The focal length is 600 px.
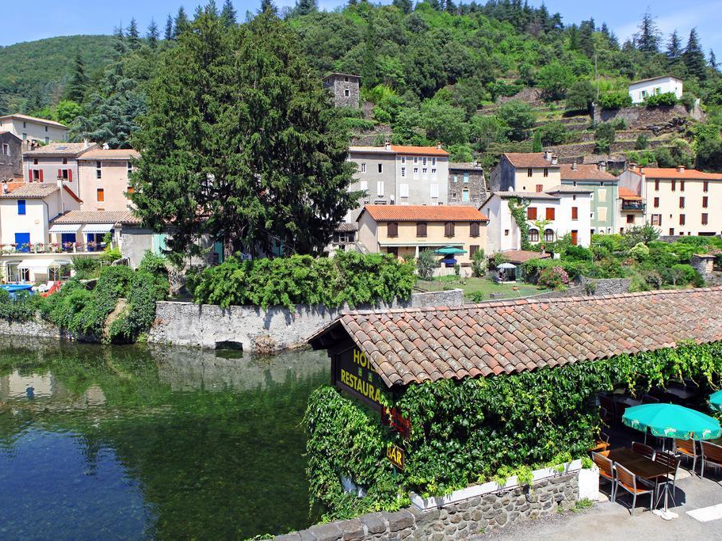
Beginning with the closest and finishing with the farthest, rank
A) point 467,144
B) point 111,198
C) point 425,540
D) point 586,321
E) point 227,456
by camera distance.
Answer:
point 425,540 → point 586,321 → point 227,456 → point 111,198 → point 467,144

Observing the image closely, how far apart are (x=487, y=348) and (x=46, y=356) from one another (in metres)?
25.4

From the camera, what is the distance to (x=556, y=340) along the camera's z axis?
1109 cm

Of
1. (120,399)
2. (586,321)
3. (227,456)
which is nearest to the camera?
(586,321)

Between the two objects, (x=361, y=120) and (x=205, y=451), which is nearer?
(x=205, y=451)

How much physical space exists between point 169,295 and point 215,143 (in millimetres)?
9653

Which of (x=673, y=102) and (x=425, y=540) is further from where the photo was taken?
(x=673, y=102)

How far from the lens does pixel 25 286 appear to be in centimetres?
3513

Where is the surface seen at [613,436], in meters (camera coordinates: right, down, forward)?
(5.55, 3.67, 13.38)

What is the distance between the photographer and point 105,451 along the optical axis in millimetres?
17210

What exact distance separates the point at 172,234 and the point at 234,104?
8513mm

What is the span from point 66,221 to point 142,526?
3746 cm

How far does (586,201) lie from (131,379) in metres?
41.5

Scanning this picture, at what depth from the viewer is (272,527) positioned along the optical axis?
12906mm

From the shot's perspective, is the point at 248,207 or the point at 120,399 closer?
the point at 120,399

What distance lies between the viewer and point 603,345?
36.4 feet

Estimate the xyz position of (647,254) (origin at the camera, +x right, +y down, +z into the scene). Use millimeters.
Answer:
(22501, -1248, 47850)

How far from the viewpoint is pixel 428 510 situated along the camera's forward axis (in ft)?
31.5

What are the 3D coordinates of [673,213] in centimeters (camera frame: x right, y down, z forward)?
(3043, -556, 5935)

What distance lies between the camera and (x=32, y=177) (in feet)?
171

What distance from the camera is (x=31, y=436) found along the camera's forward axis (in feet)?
60.6

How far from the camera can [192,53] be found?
34.7 m

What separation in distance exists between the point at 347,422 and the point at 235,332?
19.5 m
